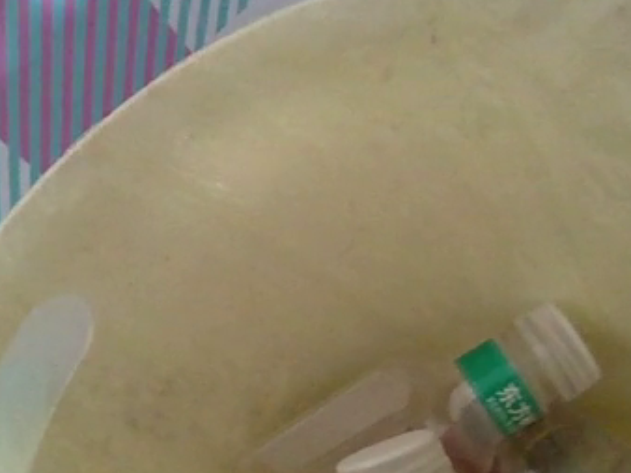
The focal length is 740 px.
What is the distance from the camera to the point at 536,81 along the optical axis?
21.0 cm

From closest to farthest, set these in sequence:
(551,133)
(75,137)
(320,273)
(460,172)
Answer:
(551,133), (460,172), (320,273), (75,137)

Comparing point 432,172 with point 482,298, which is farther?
point 482,298

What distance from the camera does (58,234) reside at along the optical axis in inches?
9.79

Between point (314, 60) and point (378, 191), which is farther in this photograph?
point (378, 191)

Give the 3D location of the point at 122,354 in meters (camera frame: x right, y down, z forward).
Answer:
(-0.075, 0.045, 0.279)

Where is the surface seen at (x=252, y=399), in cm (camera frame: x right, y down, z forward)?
(-2.8, 7.4, 32.8)

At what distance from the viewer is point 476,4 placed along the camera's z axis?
203 mm

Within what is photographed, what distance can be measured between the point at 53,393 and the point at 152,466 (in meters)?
0.058

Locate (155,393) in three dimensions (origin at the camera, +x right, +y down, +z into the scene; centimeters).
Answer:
(-6.5, 6.4, 29.3)

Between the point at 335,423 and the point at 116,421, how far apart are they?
99 millimetres

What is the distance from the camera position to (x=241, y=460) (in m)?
0.331

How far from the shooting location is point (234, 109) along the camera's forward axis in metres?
0.251

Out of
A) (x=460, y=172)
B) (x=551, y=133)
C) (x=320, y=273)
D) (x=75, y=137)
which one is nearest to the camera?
(x=551, y=133)

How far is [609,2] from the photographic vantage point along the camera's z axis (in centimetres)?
17.2

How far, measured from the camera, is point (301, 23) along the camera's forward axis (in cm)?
22.8

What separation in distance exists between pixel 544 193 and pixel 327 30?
0.089 m

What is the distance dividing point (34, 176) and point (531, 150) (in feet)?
0.709

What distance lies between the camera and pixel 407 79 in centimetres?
23.6

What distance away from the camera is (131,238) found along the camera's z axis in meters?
0.265

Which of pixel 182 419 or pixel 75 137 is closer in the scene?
pixel 182 419

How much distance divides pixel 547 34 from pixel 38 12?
0.202m

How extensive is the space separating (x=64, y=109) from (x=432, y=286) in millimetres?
176
